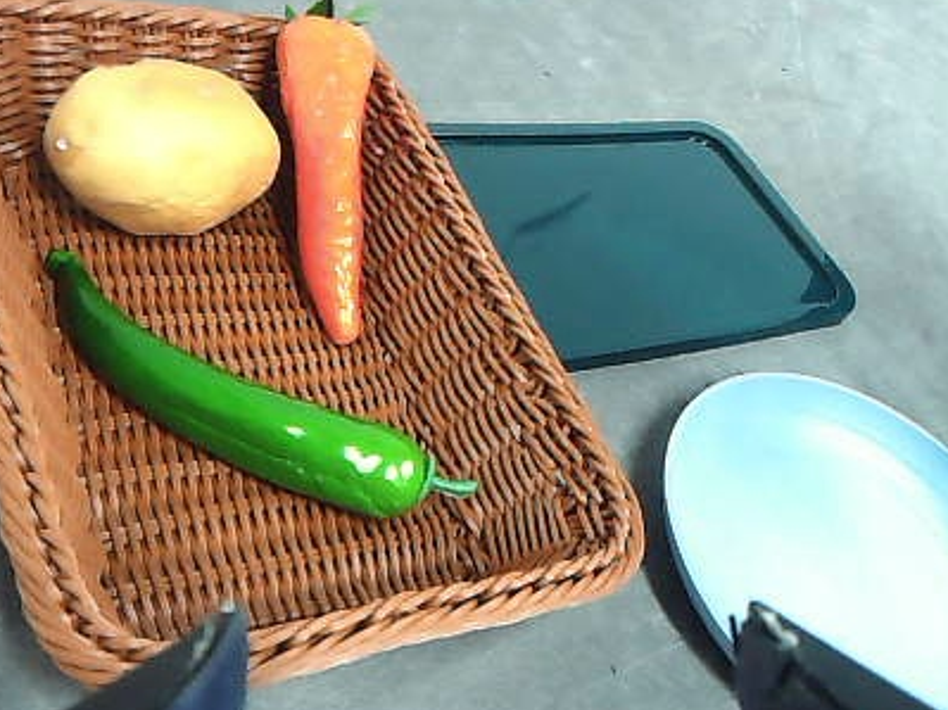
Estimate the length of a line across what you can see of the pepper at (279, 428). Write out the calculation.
Real size ≈ 14.3 cm
Edges: (58, 307), (416, 503)
Size in the image = √((416 - 58)² + (503 - 307)²) = 408 px
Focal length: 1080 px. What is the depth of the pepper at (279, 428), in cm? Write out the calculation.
Depth = focal length × real size / size in the image = 1080 × 14.3 / 408 = 37.9 cm
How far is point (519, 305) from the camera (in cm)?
41.1
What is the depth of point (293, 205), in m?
0.465
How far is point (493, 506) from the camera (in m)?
0.394
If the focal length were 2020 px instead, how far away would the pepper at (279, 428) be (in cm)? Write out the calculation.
Depth = focal length × real size / size in the image = 2020 × 14.3 / 408 = 70.8 cm
